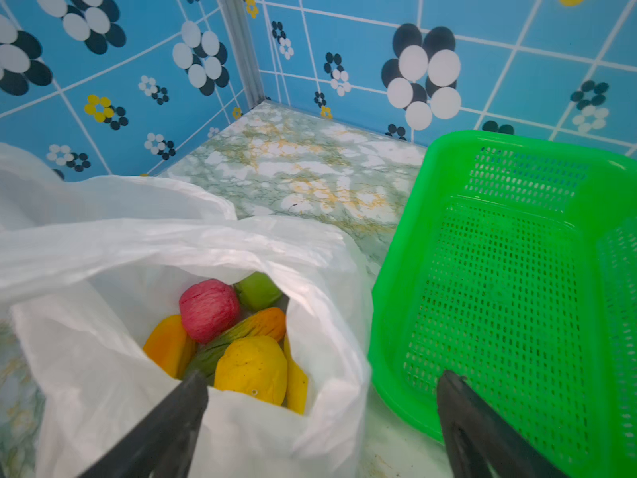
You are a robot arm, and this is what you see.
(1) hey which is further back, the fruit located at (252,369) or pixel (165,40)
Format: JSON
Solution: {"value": "pixel (165,40)"}
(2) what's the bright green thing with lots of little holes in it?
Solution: it's an empty plastic basket.
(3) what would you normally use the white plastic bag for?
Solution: carrying groceries or other items
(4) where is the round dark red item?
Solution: in the white plastic bag
